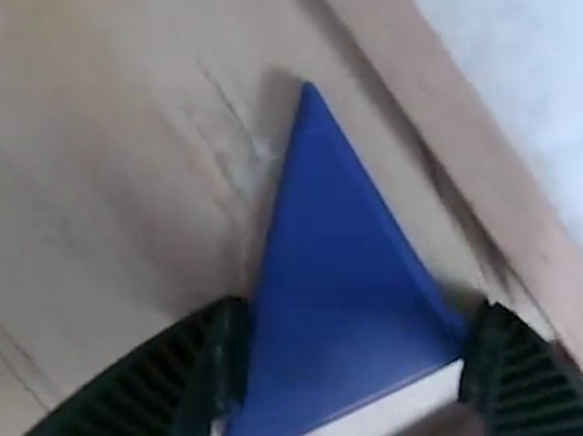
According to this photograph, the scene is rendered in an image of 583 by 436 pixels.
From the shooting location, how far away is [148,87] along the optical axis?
10.7 cm

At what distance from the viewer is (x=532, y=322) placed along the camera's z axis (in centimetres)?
11.8

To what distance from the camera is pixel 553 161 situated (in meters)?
0.111

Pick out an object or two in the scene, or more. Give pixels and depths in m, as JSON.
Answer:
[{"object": "blue triangle", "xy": [334, 261], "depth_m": 0.112}]

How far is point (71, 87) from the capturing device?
0.107 m

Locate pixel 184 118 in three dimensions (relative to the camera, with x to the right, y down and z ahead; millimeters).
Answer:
(-16, -15, 108)

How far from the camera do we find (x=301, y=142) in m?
0.106

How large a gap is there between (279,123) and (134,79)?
22mm

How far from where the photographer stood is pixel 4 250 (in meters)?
0.115

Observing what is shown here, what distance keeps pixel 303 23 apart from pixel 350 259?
3.6 centimetres

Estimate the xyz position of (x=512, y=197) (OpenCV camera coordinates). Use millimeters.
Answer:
(33, -3, 109)

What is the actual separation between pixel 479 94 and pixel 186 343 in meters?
0.057

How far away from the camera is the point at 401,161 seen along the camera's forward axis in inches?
4.30

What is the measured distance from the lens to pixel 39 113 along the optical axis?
108 mm

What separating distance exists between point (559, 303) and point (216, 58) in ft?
0.214
